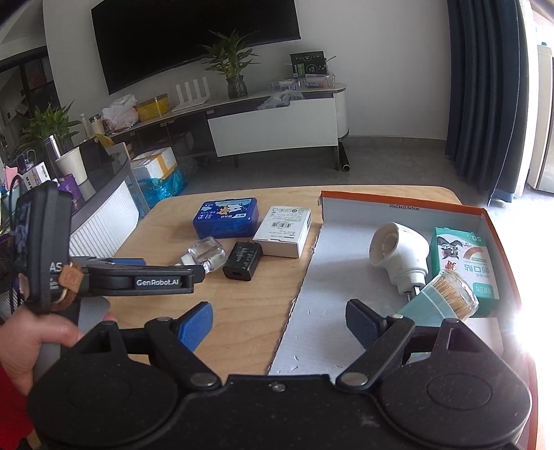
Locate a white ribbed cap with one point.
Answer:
(187, 259)

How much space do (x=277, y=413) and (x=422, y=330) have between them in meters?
0.066

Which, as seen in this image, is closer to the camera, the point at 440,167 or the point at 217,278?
the point at 217,278

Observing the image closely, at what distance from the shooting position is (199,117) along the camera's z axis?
1.341 metres

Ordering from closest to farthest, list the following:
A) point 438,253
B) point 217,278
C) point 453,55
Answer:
point 438,253 < point 217,278 < point 453,55

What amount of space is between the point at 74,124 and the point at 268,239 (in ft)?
2.808

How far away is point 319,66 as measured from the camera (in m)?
1.137

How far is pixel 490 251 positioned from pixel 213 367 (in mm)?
313

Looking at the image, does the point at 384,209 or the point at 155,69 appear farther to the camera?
the point at 155,69

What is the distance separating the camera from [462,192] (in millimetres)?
991

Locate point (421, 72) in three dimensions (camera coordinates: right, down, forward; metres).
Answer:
(0.814, -0.978, 1.067)

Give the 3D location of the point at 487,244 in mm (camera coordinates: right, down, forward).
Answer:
(238, 1, 225)

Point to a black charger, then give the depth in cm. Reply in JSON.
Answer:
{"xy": [242, 260], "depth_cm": 28.7}

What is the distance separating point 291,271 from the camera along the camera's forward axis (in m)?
0.291

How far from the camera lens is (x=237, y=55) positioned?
1046mm

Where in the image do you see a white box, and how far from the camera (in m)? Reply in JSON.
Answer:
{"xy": [284, 228], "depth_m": 0.313}

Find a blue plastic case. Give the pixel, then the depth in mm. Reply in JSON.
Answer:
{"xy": [226, 217], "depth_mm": 343}

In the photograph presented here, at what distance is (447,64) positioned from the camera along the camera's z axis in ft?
3.205

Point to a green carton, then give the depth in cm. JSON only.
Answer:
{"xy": [464, 263], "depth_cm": 21.2}

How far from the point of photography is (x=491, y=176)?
87.2cm

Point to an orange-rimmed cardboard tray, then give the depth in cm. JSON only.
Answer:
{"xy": [381, 203], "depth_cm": 30.1}

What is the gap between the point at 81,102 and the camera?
136.7 centimetres

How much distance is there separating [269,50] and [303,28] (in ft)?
0.780
